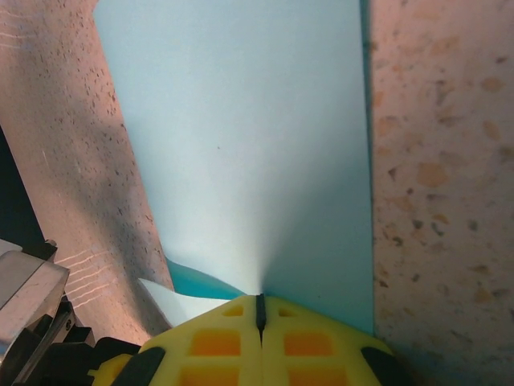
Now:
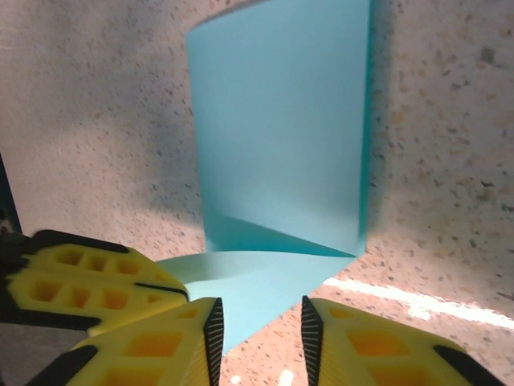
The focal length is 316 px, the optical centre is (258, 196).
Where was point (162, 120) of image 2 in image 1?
[112, 133]
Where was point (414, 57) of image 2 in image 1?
[475, 47]
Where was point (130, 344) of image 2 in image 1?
on the gripper
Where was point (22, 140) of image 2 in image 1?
[19, 138]
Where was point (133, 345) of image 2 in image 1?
on the gripper
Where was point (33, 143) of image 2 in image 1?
[26, 142]
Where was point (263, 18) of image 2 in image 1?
out of view
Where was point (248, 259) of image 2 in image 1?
hidden
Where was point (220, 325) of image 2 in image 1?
on the gripper
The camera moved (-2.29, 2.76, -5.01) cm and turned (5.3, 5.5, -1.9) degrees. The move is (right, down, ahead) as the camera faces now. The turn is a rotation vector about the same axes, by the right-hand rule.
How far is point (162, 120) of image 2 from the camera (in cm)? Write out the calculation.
Same point in image 1: (112, 133)
Lens distortion: small
Without the rotation = (112, 133) rotated by (-5.3, -5.5, 1.9) degrees = (78, 155)
Disparity in x = 78 - 162 = -84 px
Pixels from centre = 78 - 258 = -180 px
Depth = (focal length × move right - pixels from centre × move ahead) / disparity = (316 × (-2.29) - (-180) × (-5.01)) / (-84) = (-723.64 - 901.8) / (-84) = -1625.44 / (-84) = 19.4 cm
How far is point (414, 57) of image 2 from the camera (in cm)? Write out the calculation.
Same point in image 1: (475, 47)
Lens distortion: small
Without the rotation = (475, 47) rotated by (-5.3, -5.5, 1.9) degrees = (430, 95)
Disparity in y = 95 - 57 = 38 px
Pixels from centre = 95 - 196 = -101 px
Depth = (focal length × move down - pixels from centre × move ahead) / disparity = (316 × 2.76 - (-101) × (-5.01)) / 38 = (872.16 - 506.01) / 38 = 366.15 / 38 = 9.6 cm
